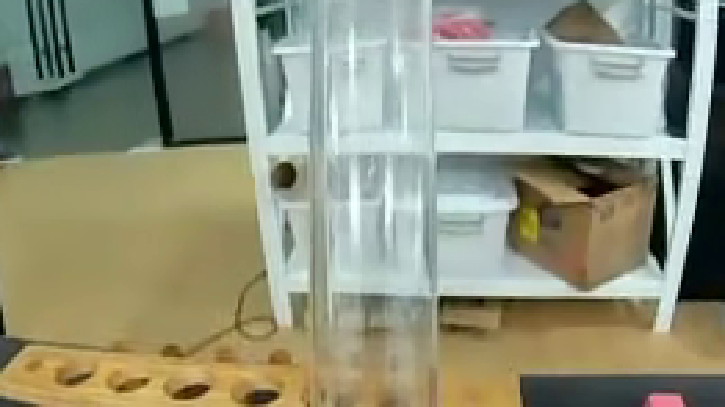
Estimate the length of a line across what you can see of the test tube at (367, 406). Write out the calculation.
Real size: about 2.1 cm
Edges: (314, 406), (435, 406)
Size in the image = 435 - 314 = 121 px
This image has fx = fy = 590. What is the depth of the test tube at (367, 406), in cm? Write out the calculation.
Distance = focal length * real size / size in the image = 590 * 2.1 / 121 = 10.2 cm
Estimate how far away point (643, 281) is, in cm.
157.7
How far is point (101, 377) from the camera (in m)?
0.235
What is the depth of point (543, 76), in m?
1.454
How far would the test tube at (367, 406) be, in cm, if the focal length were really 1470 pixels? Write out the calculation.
Distance = focal length * real size / size in the image = 1470 * 2.1 / 121 = 25.5 cm
